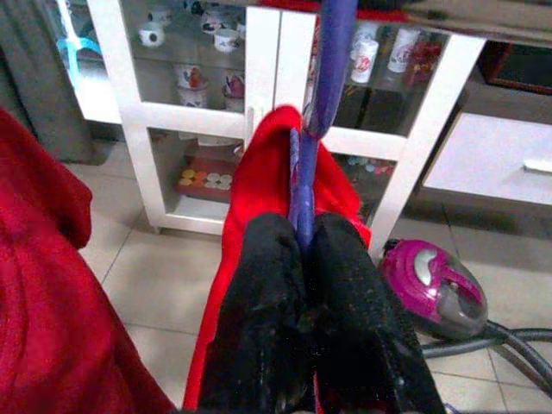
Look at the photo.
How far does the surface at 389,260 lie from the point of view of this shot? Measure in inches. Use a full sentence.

The camera is separated from the surface at 389,260 by 35.8 inches.

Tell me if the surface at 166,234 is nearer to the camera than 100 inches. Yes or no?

yes

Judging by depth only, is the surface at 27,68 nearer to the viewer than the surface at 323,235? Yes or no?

no

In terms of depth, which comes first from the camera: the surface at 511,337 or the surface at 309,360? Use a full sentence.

In the depth comparison of the surface at 511,337 and the surface at 309,360, the closer one is the surface at 309,360.

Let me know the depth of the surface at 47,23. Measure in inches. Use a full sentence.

From the viewpoint of this photo, the surface at 47,23 is 36.1 inches away.

